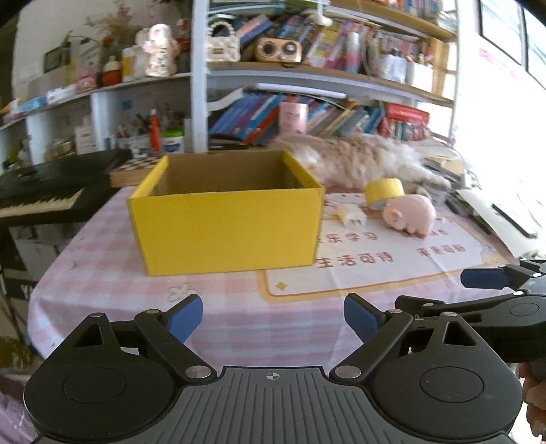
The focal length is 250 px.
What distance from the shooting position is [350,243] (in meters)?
0.411

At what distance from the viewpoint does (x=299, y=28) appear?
2.053 ft

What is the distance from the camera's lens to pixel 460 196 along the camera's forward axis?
588 millimetres

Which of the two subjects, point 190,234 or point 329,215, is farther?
point 329,215

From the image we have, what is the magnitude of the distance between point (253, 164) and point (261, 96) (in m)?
0.421

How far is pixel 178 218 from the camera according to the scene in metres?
0.280

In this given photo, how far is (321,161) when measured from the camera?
2.010 ft

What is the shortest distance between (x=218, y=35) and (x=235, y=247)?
0.688m

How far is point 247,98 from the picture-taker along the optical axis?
0.743 meters

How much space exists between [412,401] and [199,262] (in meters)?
0.304

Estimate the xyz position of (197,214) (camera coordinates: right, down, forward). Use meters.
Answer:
(-0.089, -0.024, 0.282)

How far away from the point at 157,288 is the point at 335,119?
77.8 cm

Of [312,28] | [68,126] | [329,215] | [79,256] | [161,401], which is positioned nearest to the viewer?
[161,401]

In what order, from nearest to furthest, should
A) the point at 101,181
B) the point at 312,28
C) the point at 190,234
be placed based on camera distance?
the point at 190,234, the point at 101,181, the point at 312,28

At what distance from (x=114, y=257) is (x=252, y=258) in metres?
0.224

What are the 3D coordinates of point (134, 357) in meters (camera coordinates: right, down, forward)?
(-0.041, 0.036, 0.060)

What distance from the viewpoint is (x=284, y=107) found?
707 millimetres

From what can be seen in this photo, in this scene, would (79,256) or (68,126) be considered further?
(68,126)

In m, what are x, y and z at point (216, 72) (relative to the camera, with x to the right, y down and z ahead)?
(-0.185, -0.521, 0.682)

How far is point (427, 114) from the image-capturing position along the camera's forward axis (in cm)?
82.1

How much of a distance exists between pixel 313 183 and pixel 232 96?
0.550 meters

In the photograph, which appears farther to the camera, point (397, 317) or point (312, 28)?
point (312, 28)

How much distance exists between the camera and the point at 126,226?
0.424 meters
